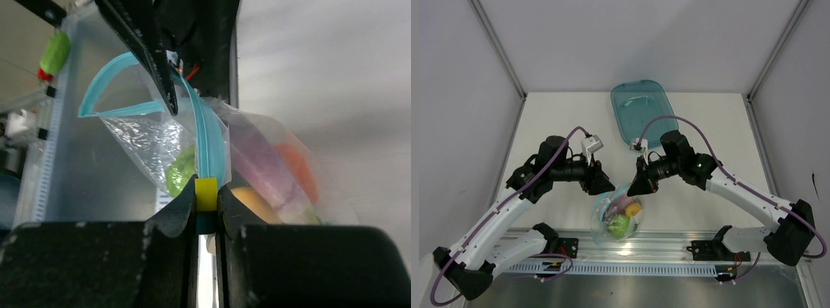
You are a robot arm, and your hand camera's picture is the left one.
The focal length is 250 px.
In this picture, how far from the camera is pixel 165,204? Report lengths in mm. approx. 426 millimetres
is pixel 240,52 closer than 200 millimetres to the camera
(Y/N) N
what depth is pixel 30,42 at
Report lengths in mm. approx. 1305 millimetres
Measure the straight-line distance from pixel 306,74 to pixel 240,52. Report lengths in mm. approx. 123 millimetres
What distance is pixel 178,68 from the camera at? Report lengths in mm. approx. 477 millimetres
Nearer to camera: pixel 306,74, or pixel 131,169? pixel 306,74
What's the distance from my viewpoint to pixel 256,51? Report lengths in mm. approx. 415 millimetres
